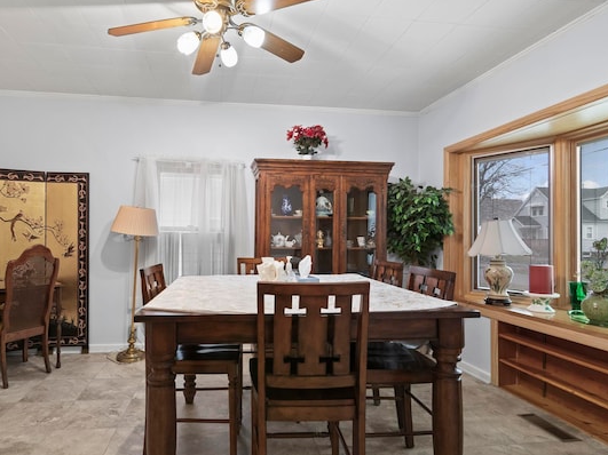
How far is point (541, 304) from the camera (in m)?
2.709
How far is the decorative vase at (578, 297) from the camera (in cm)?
261.7
